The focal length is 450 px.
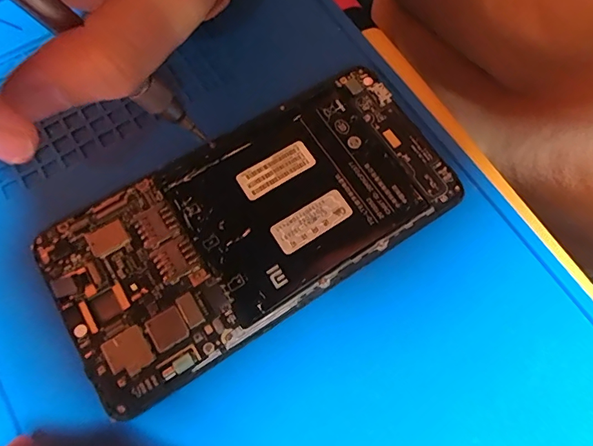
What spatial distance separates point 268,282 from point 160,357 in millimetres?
43

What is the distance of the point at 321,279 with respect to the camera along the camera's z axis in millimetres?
159

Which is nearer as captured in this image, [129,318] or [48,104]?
[48,104]

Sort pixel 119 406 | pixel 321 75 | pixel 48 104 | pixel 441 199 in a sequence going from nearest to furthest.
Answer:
pixel 48 104
pixel 119 406
pixel 441 199
pixel 321 75

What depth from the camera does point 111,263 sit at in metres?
0.160

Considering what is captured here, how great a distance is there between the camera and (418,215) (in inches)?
6.58

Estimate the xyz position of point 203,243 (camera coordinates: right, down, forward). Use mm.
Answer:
(-34, 7, 166)

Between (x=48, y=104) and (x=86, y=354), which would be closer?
(x=48, y=104)

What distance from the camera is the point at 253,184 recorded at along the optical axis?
6.80 inches

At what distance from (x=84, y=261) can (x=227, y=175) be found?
5.9 cm

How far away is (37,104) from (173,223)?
0.062m

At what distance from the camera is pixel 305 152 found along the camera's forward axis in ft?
0.581

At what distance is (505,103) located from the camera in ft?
0.986

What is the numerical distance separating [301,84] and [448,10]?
0.605 ft

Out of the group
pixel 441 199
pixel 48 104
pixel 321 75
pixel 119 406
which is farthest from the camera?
pixel 321 75

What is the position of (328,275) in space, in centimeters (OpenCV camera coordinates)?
(1.1, 1.9, 15.9)

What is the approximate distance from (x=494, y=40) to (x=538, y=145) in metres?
0.079

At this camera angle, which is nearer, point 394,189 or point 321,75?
point 394,189

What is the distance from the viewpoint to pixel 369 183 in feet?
0.567

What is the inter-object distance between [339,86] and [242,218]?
0.070m

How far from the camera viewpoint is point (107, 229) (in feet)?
0.534

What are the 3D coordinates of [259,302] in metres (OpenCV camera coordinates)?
(-0.013, 0.028, 0.158)

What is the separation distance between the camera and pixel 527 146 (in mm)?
256
